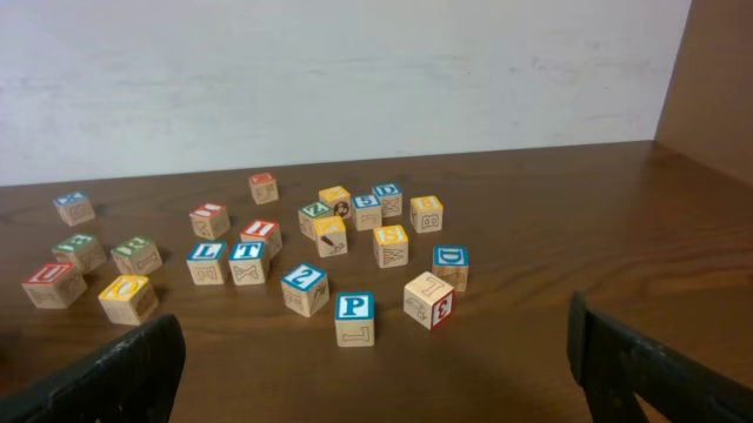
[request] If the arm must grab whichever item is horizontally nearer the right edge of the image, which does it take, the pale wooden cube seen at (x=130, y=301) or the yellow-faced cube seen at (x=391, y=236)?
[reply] the yellow-faced cube
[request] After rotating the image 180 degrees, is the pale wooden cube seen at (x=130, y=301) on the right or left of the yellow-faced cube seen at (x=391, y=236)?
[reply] right
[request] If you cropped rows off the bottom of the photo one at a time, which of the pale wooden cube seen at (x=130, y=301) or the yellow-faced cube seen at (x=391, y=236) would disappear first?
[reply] the pale wooden cube
